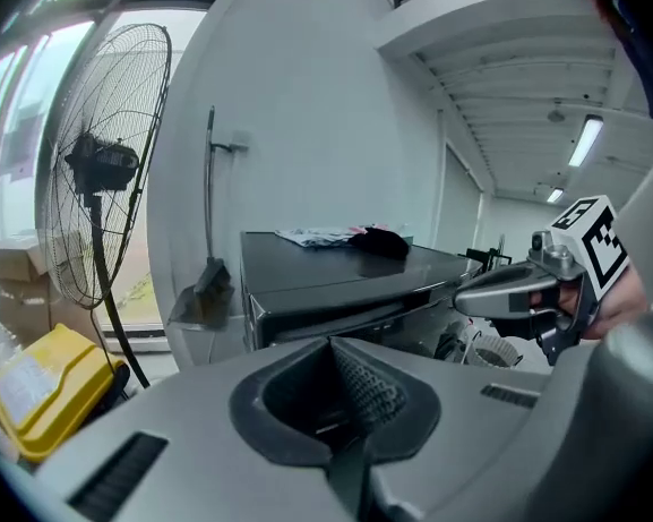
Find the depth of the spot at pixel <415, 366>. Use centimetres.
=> about 6.5 cm
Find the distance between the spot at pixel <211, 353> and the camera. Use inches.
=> about 22.1 in
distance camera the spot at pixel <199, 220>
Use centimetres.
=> about 62.4 cm
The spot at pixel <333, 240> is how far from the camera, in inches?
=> about 16.1 in
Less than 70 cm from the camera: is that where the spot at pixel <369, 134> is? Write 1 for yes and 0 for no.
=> 0
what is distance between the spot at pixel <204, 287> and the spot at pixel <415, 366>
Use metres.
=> about 0.652 m
